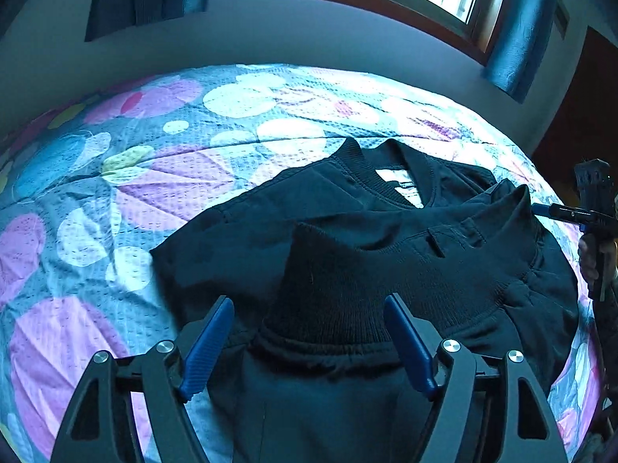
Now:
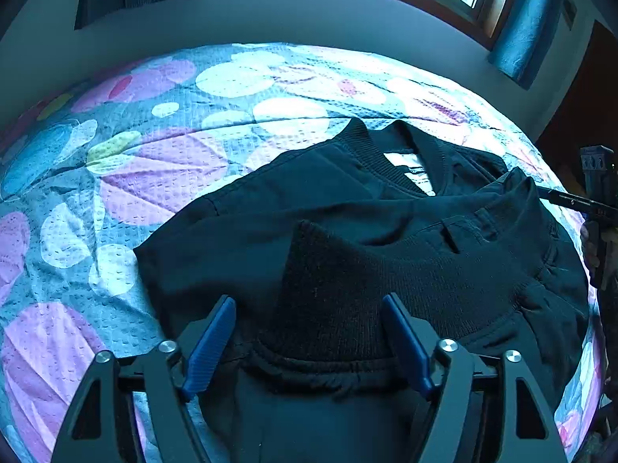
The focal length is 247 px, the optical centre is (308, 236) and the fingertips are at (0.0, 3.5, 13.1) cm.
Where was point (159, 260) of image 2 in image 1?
[173, 261]
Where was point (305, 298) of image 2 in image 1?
[304, 292]
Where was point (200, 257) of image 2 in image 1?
[211, 259]
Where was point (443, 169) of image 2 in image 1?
[432, 183]
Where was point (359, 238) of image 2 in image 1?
[352, 243]
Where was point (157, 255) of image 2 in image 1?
[172, 257]
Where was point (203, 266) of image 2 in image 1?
[214, 266]
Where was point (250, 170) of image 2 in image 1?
[255, 185]
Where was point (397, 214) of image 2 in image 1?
[386, 224]
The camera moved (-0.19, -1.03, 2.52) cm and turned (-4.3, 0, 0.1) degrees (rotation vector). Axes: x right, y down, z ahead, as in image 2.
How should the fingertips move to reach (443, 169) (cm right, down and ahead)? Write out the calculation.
Same point in image 1: (432, 183)
Lens distortion: too large to triangulate
Depth by eye ≈ 26.5 cm
Right of the camera ≈ 16.9 cm
Down from the camera ≈ -8.3 cm
Offset = (right, down, depth) - fingertips = (16.9, -8.3, 26.5) - (0.0, 3.5, 13.1) = (16.9, -11.8, 13.4) cm
Between the fingers? no
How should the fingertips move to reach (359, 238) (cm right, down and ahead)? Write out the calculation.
Same point in image 1: (352, 243)
Lens distortion: too large to triangulate
Depth by eye ≈ 18.1 cm
Right of the camera ≈ 3.9 cm
Down from the camera ≈ 0.1 cm
Offset = (right, down, depth) - fingertips = (3.9, 0.1, 18.1) - (0.0, 3.5, 13.1) = (3.9, -3.4, 5.0) cm
Between the fingers? no
